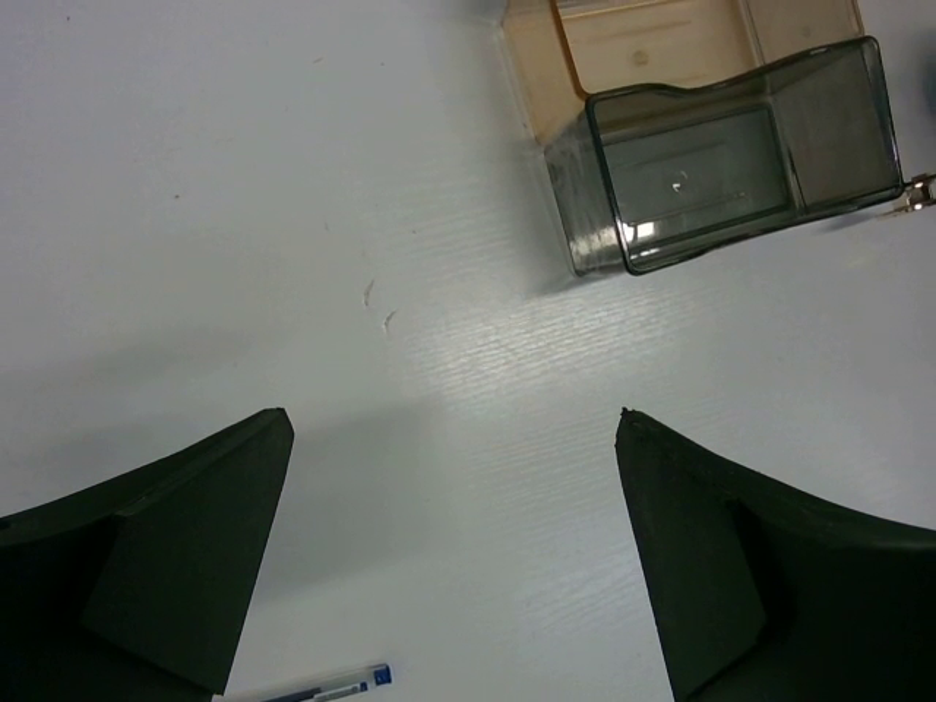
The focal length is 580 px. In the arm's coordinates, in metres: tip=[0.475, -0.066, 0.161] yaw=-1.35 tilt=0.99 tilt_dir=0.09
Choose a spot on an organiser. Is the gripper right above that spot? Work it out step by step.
Organiser: at (731, 161)
Spot straight below the gripper: (403, 419)
Error right in the image ≈ 0.189 m
Error up in the image ≈ 0.147 m
Image right, in the arm's axes = (cos(yaw), sin(yaw)) = (cos(-1.35), sin(-1.35)) = (0.219, -0.976)
Image up, in the arm's axes = (-sin(yaw), cos(yaw)) = (0.976, 0.219)
Move = error right * image right + error up * image up = 0.189 * (0.219, -0.976) + 0.147 * (0.976, 0.219) = (0.185, -0.152) m
Goal = tip + move = (0.475, -0.066) + (0.185, -0.152) = (0.660, -0.218) m
Distance to move = sqrt(0.185^2 + (-0.152)^2) = 0.239 m
Lined up (within 0.02 m)? 0.239 >= 0.02, so no
